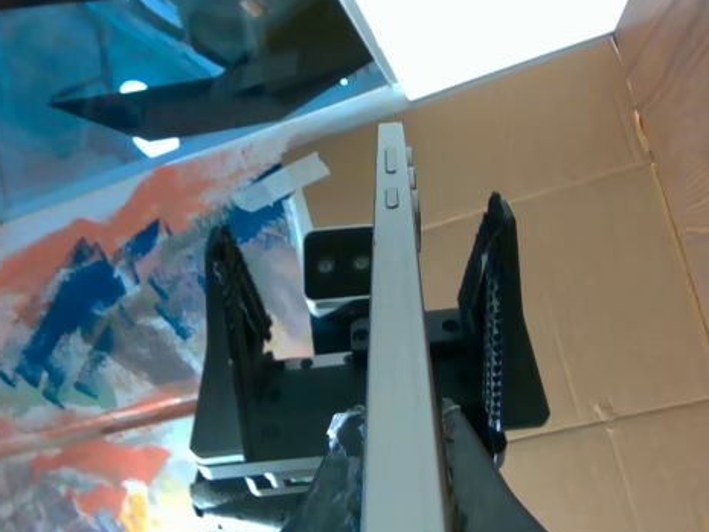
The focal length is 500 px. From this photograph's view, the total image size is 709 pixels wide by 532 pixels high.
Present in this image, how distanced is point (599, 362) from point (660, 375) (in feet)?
0.301

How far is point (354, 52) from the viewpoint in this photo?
75.7 cm

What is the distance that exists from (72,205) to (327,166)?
0.538 m

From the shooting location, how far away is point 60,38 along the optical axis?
1.974 ft

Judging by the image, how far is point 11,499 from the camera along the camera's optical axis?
1.060 meters

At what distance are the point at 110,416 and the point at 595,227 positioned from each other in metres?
0.960

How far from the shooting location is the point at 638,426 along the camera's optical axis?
745 mm

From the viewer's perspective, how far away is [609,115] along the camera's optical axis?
76.6 cm

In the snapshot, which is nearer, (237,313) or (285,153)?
(237,313)

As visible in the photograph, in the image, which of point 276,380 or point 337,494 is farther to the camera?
point 276,380

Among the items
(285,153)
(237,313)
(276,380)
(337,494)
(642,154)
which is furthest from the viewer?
(285,153)

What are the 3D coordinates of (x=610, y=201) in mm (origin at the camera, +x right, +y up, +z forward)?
(410, 103, 763)

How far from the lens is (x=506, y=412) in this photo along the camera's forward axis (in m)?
0.157

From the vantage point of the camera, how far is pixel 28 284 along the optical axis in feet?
3.454

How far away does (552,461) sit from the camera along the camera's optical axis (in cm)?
77.8

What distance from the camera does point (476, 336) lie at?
0.191 metres

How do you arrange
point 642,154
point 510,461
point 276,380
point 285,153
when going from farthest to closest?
point 285,153, point 510,461, point 642,154, point 276,380

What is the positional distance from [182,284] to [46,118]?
0.346m

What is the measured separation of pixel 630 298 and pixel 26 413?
1.170 meters

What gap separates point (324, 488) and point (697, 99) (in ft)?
2.219

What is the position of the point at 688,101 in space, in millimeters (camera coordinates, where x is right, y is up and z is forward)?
(410, 202, 575)

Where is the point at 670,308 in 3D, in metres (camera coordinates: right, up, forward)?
(0.492, -0.067, 0.734)

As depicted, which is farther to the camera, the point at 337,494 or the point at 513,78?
the point at 513,78
